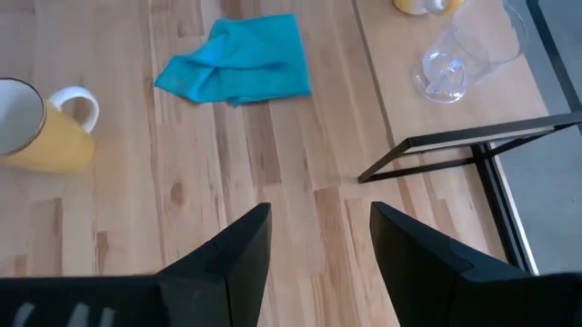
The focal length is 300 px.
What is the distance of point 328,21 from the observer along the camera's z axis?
0.523m

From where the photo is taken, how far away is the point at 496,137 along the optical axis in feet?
1.039

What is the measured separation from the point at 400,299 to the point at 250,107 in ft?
1.376

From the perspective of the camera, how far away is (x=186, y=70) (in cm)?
46.5

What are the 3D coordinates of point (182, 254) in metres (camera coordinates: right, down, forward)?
(-0.160, 0.127, 0.409)

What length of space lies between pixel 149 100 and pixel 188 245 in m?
0.232

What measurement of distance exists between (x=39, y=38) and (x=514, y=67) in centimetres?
69.0

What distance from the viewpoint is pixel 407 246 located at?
0.077 meters

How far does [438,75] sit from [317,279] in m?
0.305

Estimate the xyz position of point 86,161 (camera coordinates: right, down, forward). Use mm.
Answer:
(-300, -4, 418)

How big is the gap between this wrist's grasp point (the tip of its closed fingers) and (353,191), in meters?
0.352

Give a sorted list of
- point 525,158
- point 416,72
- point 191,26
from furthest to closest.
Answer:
1. point 525,158
2. point 191,26
3. point 416,72

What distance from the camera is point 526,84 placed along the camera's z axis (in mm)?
352

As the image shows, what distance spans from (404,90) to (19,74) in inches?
22.15

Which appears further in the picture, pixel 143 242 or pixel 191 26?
pixel 191 26

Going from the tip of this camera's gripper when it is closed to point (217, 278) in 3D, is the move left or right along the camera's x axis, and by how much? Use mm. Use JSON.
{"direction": "left", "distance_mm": 26}

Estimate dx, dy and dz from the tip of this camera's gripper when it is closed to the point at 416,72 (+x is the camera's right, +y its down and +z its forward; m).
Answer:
(0.128, -0.125, 0.232)

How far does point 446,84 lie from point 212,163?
325 millimetres

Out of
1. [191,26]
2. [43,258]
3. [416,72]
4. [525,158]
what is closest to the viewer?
[416,72]

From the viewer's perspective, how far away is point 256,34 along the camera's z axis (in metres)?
0.480

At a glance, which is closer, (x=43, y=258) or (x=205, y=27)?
(x=43, y=258)

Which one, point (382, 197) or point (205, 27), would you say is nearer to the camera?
point (382, 197)

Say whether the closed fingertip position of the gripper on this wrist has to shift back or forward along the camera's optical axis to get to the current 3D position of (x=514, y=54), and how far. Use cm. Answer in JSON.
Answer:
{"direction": "forward", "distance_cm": 18.5}

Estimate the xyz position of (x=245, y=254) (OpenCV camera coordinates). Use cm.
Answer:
(-1.2, 2.1, 6.9)

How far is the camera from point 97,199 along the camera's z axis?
0.415 meters

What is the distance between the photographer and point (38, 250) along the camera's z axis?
39.2 centimetres

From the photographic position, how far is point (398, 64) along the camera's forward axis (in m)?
0.345
